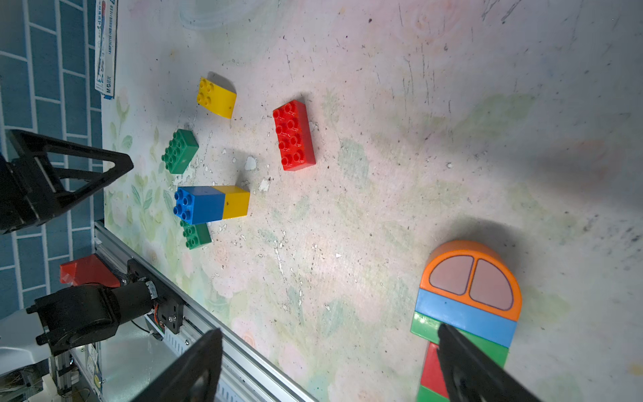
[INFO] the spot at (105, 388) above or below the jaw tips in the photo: below
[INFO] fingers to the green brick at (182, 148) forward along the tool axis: 0.283 metres
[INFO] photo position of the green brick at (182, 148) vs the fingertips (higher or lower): higher
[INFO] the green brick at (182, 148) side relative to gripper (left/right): left
